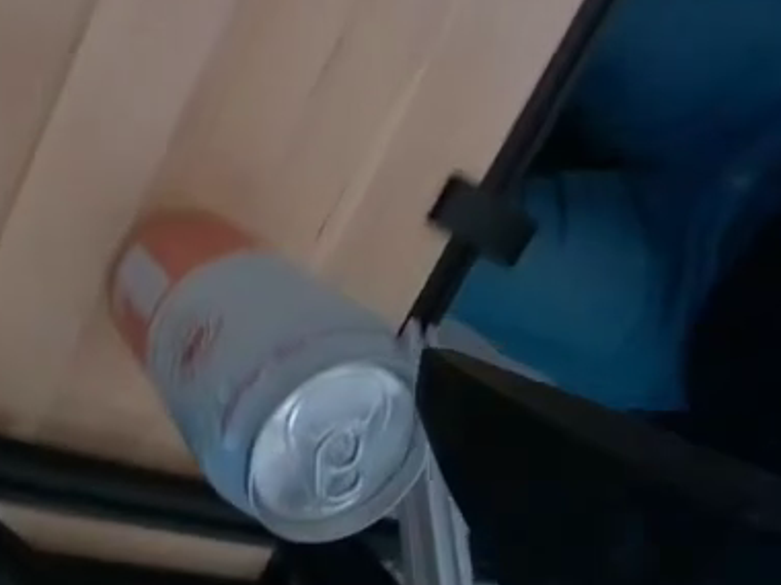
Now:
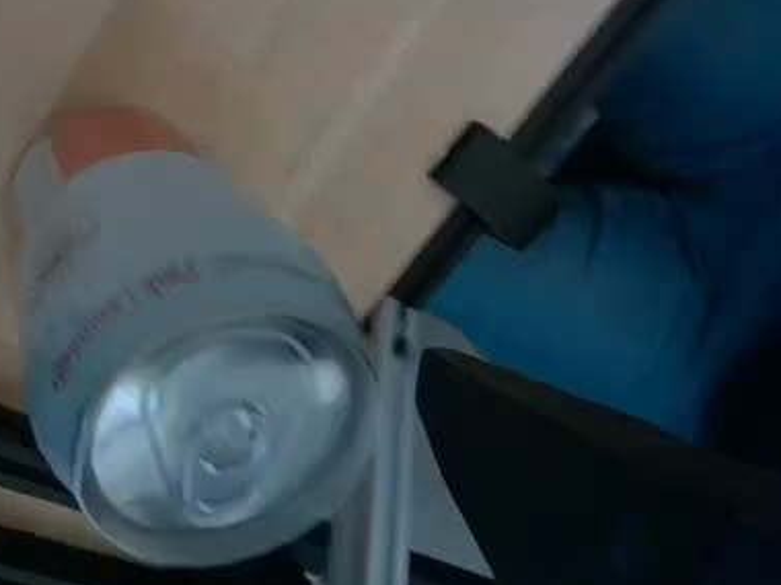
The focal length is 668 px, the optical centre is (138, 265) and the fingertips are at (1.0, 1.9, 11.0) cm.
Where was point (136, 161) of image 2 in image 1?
[223, 266]
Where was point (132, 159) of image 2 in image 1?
[219, 264]
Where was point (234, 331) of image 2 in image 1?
[333, 376]
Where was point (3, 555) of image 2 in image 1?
out of view
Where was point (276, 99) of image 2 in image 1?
[303, 179]
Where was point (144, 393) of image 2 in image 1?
[284, 427]
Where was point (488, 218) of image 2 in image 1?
[479, 244]
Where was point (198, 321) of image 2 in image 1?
[312, 374]
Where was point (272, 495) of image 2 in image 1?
[370, 484]
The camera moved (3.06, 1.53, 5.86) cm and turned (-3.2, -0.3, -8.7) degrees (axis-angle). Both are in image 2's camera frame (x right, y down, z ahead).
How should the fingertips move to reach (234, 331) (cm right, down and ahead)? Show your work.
In image 1: (333, 376)
Lens distortion: small
Corrected for the turn = (333, 376) rotated by (3.2, 0.3, 8.7) degrees = (319, 366)
Parallax in x = 319 - 234 = 85 px
Pixels from centre = 319 - 138 = 181 px
Depth = (focal length · move right - pixels from centre · move ahead) / parallax = (668 · 3.06 - 181 · 5.86) / 85 = (2044.08 - 1060.66) / 85 = 983.42 / 85 = 11.6 cm
Right of the camera = (x - centre x) · depth / focal length = (234 - 138) · 11.6 / 668 = 1.7 cm
Down from the camera = (y - centre y) · depth / focal length = (331 - 265) · 11.6 / 668 = 1.1 cm
Offset = (right, down, depth) - fingertips = (1.7, 1.1, 11.6) - (1.0, 1.9, 11.0) = (0.7, -0.8, 0.6) cm
Between the fingers? maybe
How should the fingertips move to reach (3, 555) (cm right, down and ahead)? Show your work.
In image 1: out of view, so can't triangulate
Depth by eye ≈ 25.9 cm
Right of the camera = (x - centre x) · depth / focal length = (3 - 138) · 25.9 / 668 = -5.2 cm
Down from the camera = (y - centre y) · depth / focal length = (555 - 265) · 25.9 / 668 = 11.2 cm
Offset = (right, down, depth) - fingertips = (-5.2, 11.2, 25.9) - (1.0, 1.9, 11.0) = (-6.2, 9.3, 14.9) cm
Between the fingers? no
